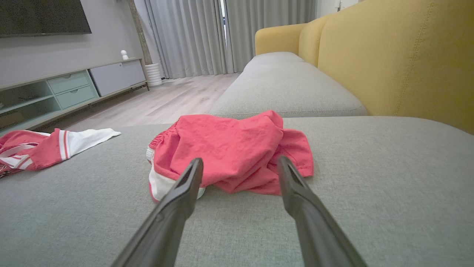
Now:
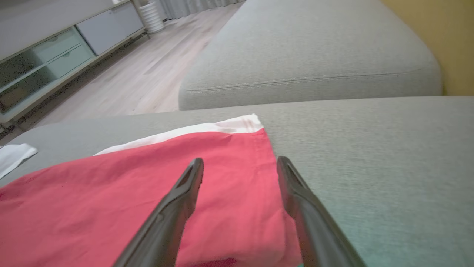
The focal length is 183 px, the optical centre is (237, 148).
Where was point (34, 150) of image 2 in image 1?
[118, 132]
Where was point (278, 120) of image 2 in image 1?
[288, 119]
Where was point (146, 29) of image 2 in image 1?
[146, 83]
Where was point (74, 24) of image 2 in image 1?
[89, 68]
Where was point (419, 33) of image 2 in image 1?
[355, 95]
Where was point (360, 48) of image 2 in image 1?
[323, 98]
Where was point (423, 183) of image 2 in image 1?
[352, 130]
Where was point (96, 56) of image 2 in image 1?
[100, 97]
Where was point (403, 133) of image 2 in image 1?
[344, 121]
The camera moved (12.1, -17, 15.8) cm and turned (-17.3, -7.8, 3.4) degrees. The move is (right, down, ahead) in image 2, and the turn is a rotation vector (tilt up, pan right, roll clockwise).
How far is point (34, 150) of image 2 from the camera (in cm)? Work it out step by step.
Same point in image 1: (118, 132)
Lens distortion: too large to triangulate
Estimated depth ≈ 30.9 cm
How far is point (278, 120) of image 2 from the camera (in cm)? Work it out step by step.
Same point in image 1: (288, 119)
Lens distortion: small
Corrected for the turn = (288, 119) rotated by (17.3, 7.8, -3.4) degrees = (320, 50)
Disparity in y = 50 - 120 = -70 px
Pixels from centre = 50 - 148 = -98 px
Depth = (focal length × move down - pixels from centre × move ahead) / disparity = (183 × (-17) - (-98) × 15.8) / (-70) = (-3111 - (-1548.4)) / (-70) = -1562.6 / (-70) = 22.3 cm
